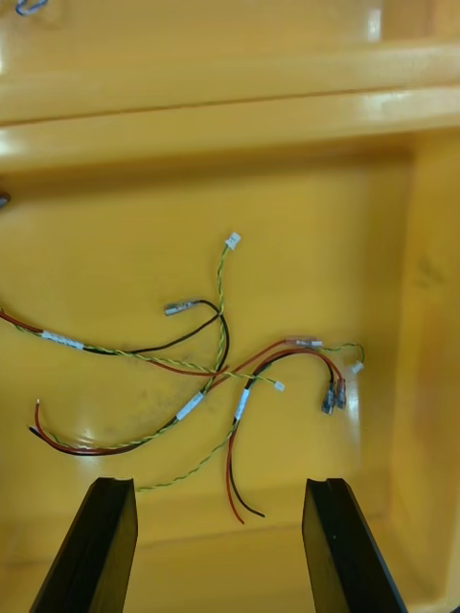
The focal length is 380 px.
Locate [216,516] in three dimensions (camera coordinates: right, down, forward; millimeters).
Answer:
(-4, 158, 282)

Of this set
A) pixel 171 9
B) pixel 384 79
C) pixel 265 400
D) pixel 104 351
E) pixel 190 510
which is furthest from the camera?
pixel 190 510

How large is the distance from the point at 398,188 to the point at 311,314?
87mm

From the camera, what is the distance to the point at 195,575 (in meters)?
0.27

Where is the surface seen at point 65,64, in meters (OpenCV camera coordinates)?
(-0.075, -0.116, 0.179)

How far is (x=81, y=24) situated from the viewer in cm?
17.4

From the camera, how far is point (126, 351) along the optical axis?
0.23m

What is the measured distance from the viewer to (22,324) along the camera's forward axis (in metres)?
0.22

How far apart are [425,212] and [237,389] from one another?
0.15 metres

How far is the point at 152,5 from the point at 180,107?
0.269ft

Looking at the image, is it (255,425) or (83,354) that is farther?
(255,425)

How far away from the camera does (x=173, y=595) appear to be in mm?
257

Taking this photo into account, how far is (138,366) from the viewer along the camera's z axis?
0.771 feet

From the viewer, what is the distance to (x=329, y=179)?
20.8cm

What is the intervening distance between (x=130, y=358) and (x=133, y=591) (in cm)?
16.9

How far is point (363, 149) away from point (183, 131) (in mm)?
115

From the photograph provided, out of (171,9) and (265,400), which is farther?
(265,400)

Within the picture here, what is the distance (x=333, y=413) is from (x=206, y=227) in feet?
0.51

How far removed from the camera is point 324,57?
0.13 meters

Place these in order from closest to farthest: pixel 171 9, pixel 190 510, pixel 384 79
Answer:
1. pixel 384 79
2. pixel 171 9
3. pixel 190 510

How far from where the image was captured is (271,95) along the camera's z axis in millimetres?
135

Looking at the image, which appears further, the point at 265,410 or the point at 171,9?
the point at 265,410

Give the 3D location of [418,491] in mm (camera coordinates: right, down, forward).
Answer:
(132, 125, 252)
